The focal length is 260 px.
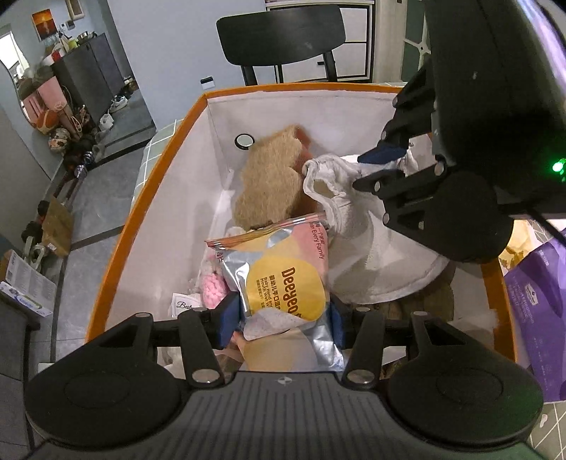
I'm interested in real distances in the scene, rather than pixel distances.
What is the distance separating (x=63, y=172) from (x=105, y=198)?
83.5 cm

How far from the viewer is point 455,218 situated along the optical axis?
3.99 inches

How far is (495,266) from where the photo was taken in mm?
107

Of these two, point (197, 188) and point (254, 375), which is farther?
point (197, 188)

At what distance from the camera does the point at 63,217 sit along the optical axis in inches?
50.63

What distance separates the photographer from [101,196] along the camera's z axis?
59.41 inches

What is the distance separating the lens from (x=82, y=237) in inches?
51.90

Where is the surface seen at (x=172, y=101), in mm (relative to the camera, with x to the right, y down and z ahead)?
(-812, -960, 1586)

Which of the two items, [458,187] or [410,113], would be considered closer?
[458,187]

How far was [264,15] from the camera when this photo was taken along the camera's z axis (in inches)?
23.12

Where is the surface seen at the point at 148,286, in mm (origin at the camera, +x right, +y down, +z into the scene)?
(-97, 36, 166)

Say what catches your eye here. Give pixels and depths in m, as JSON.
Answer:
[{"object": "orange-rimmed box", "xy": [155, 184], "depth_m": 0.181}, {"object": "tan plush toy", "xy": [268, 184], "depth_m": 0.239}, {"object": "black chair", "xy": [283, 28], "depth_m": 0.629}]

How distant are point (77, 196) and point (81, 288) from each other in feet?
2.948

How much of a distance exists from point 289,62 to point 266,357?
34.26 inches

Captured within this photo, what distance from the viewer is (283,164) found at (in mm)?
238

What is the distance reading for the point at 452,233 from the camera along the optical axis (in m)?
0.105

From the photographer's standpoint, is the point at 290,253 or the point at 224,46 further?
the point at 224,46

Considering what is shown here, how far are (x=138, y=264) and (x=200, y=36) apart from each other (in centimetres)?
173.2
